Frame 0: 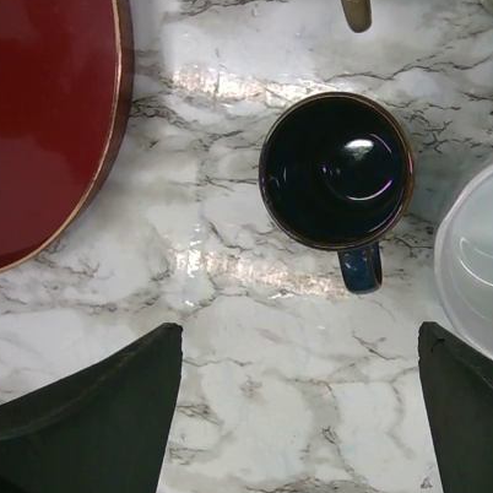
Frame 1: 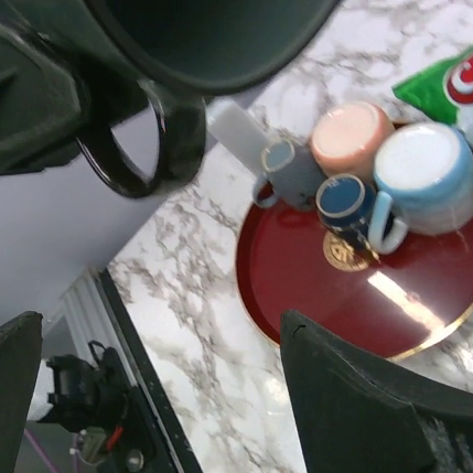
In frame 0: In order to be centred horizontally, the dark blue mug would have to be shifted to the left.
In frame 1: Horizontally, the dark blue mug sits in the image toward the right.
